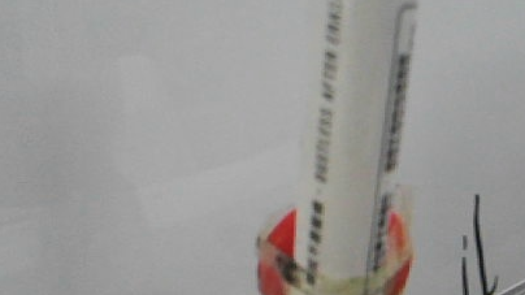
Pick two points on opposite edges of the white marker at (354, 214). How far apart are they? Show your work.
Real span ~ 1.4 cm
Edges: (298, 208), (388, 218)
Apparent span = sqrt((388 - 298)**2 + (218 - 208)**2) = 91 px
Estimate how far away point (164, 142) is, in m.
0.168
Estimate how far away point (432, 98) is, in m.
0.226
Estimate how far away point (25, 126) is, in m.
0.146
